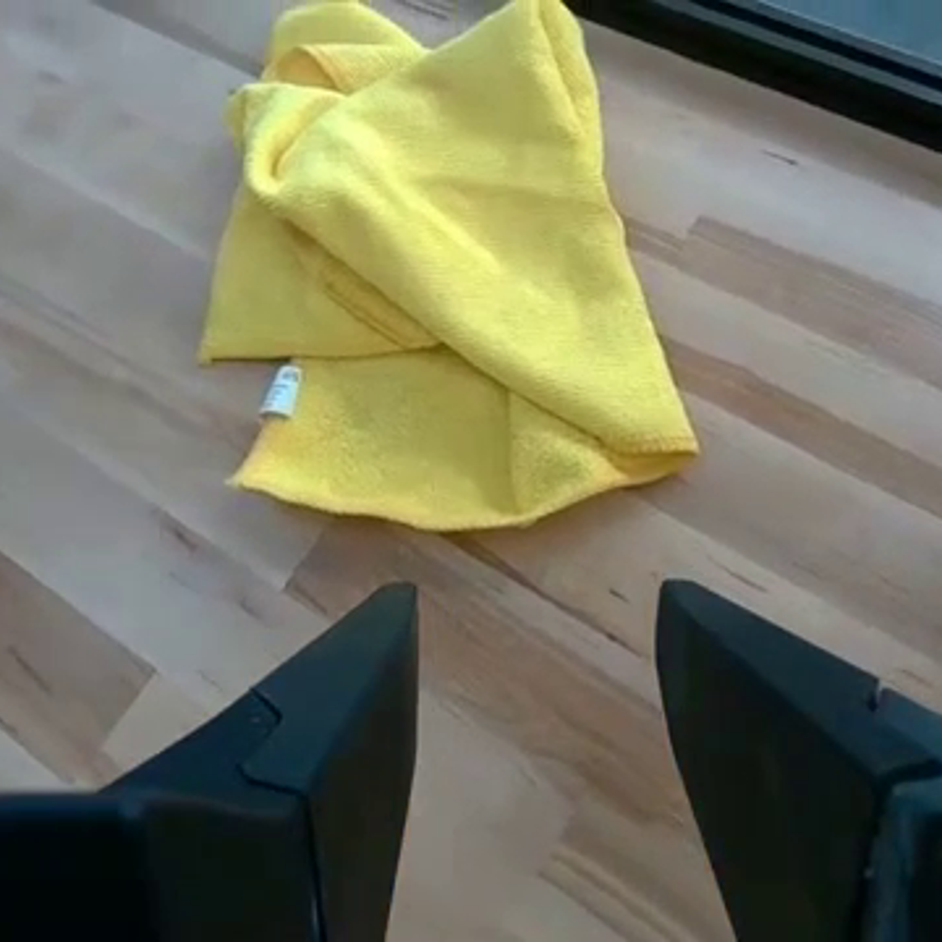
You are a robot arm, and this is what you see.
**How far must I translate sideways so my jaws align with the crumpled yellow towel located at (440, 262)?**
left 0.8 inches

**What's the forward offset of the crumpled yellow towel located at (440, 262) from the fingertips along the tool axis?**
8.0 inches

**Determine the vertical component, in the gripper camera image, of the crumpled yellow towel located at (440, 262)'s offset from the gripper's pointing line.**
up 0.8 inches

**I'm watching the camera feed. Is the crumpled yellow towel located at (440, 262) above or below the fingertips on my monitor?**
above

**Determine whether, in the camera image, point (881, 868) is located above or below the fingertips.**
below

